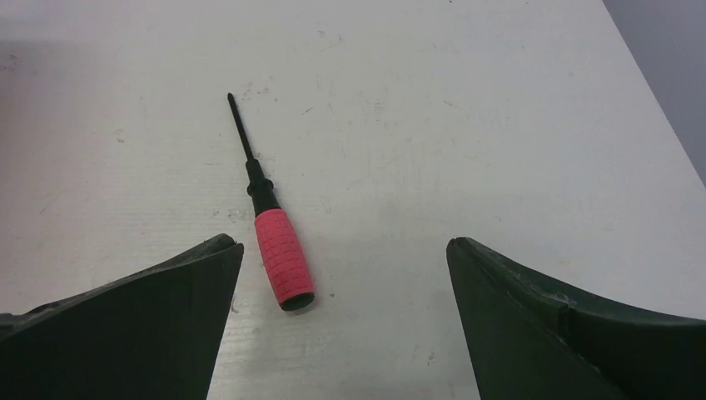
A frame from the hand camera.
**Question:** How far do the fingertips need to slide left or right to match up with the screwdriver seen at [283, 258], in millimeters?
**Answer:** About 32 mm left.

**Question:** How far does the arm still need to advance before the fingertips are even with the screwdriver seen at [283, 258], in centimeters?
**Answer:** About 1.6 cm.

